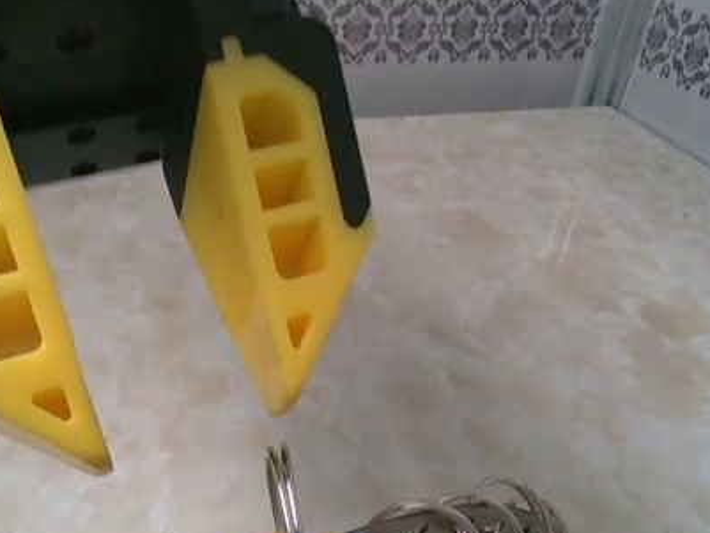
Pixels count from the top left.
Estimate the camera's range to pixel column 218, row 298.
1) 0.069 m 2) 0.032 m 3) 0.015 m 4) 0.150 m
4
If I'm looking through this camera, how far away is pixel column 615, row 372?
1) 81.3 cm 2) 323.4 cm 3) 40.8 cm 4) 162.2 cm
3
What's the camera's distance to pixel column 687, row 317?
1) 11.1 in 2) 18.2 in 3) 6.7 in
2
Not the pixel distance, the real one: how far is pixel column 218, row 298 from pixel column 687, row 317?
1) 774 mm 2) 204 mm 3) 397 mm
3
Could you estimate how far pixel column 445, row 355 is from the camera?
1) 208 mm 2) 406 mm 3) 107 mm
2
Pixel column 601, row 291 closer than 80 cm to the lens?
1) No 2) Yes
2
